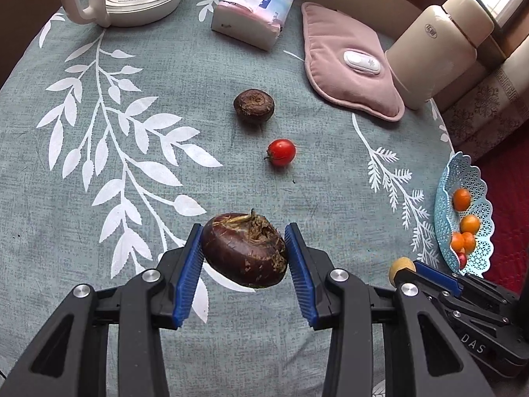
Q1. How wide do my fingers need to spread to hold the cherry tomato?
A1. 1.2 in

Q2. Please report the distance between the lens and the light blue lattice fruit basket.
A2. 9.0 in

Q3. Checking: how far is the light blue lattice fruit basket near (444,223) from the cherry tomato near (282,152)?
A3. 9.4 in

Q4. I want the one farther from the camera, the tissue pack or the cherry tomato.
A4. The tissue pack

